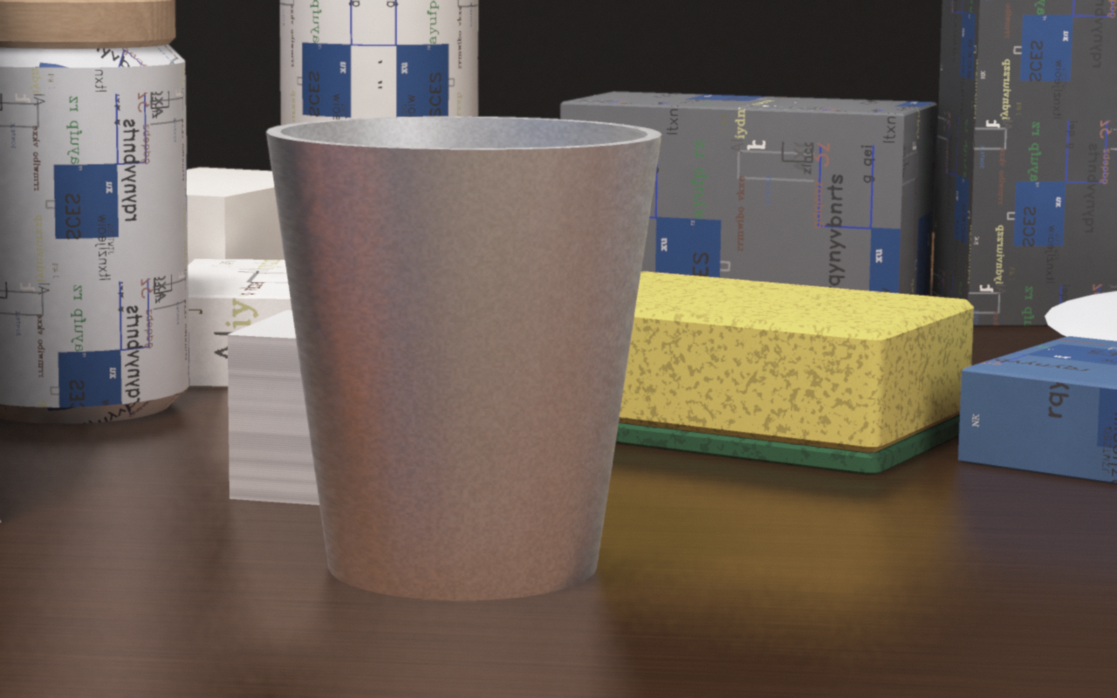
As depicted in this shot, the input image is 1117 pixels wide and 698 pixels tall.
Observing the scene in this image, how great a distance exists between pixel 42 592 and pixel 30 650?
0.044 metres

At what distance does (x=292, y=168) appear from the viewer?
0.536 meters

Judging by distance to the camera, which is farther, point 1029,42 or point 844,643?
point 1029,42

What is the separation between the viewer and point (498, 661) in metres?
0.500

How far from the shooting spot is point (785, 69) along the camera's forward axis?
503.6 centimetres

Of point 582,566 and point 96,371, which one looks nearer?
point 582,566

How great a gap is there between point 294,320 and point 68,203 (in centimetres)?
17.9

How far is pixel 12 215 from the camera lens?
0.715 metres

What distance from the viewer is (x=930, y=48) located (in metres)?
5.198

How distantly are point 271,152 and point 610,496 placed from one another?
0.147 metres

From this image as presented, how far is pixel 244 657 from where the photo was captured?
0.502 m

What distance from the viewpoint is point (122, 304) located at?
2.374 ft

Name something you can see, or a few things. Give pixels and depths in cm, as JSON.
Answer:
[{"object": "sponge", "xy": [793, 372], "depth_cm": 67.8}, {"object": "cup", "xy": [462, 340], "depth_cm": 52.8}]

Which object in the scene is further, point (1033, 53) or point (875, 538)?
point (1033, 53)

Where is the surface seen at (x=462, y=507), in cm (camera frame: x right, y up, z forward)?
(-2.1, -3.4, 53.9)

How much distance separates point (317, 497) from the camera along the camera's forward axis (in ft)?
2.073

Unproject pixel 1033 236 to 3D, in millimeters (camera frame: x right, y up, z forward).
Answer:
(172, 41, 917)

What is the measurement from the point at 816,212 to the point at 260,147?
3.674 m
